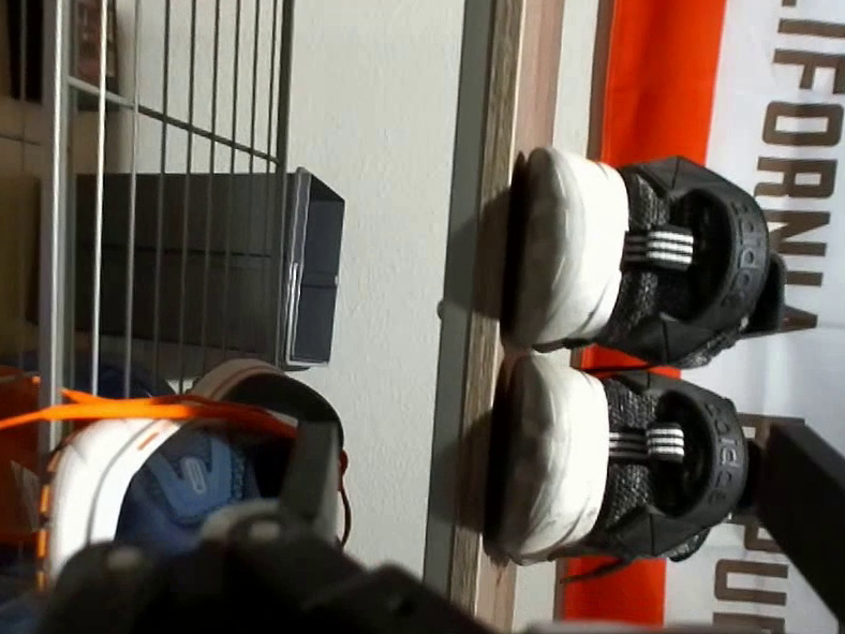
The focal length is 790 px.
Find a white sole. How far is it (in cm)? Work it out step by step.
Pixel: (557, 399)
Edges: (506, 457), (607, 464)
Size in pixels = √((607 - 506)² + (464 - 457)²) = 101 px
True size ≈ 4.0 cm
Distance = focal length · true size / size in pixels = 790 · 4.0 / 101 = 31.3 cm
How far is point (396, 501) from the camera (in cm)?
104.3
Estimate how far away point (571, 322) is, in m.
0.32
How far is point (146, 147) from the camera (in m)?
1.06
